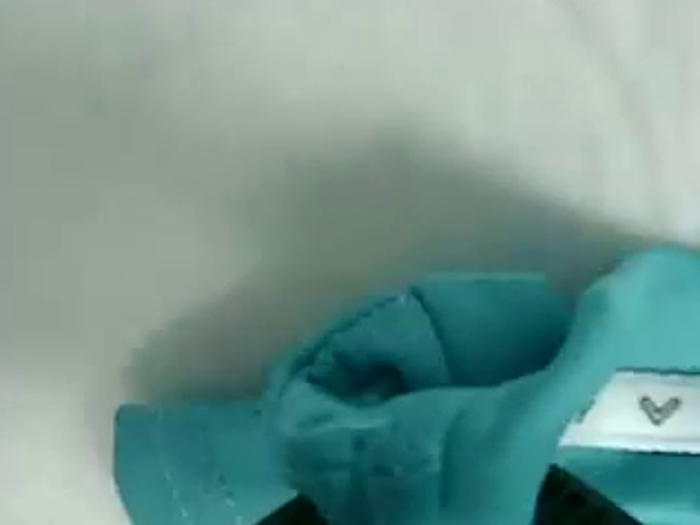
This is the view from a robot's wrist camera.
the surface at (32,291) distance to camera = 12.9 cm
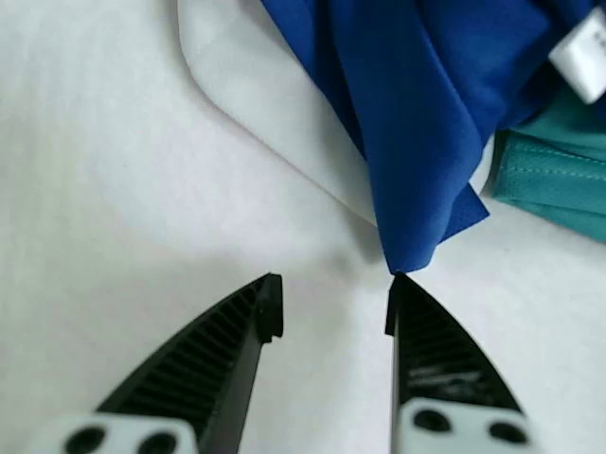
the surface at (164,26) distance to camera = 15.5 cm
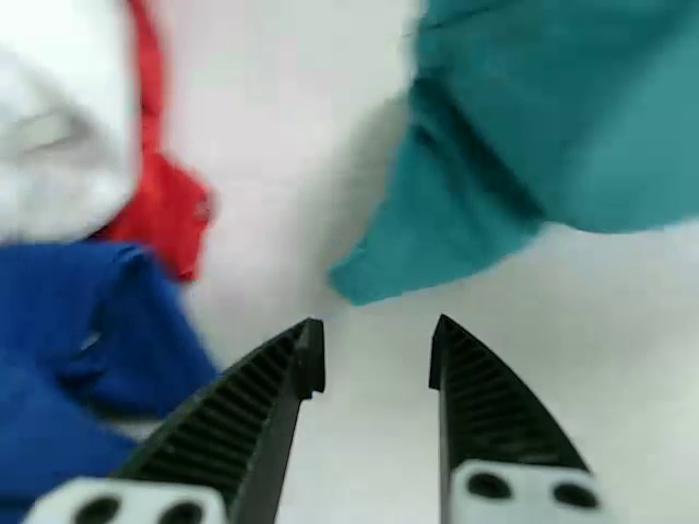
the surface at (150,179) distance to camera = 17.3 cm
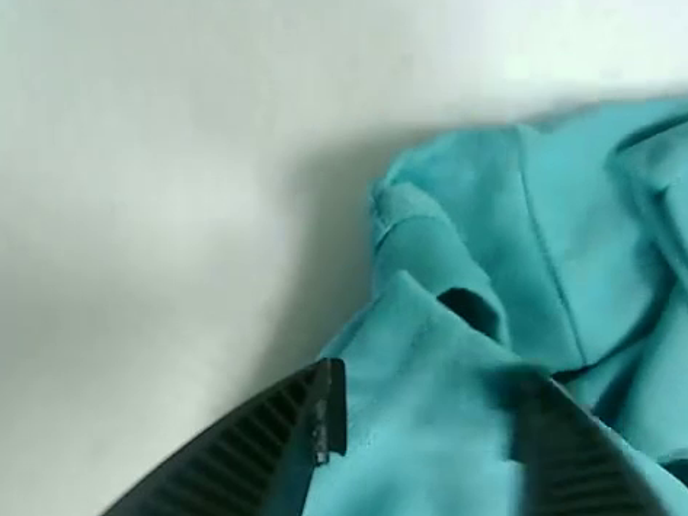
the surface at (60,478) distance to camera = 17.6 cm
